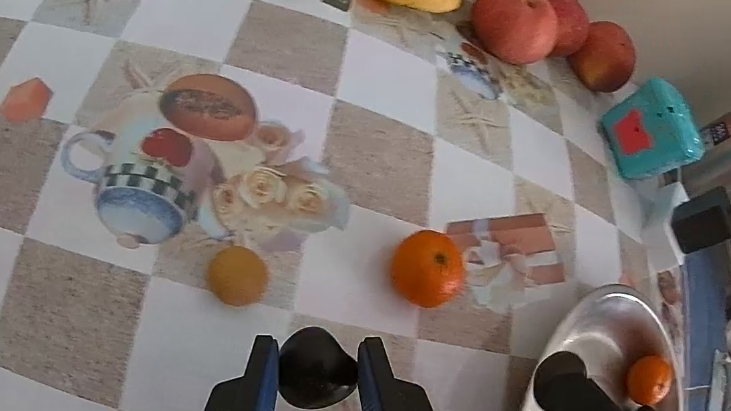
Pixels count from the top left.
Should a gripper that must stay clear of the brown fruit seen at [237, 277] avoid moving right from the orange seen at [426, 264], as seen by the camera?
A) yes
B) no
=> B) no
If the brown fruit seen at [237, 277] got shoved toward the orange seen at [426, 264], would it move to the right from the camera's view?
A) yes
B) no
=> A) yes
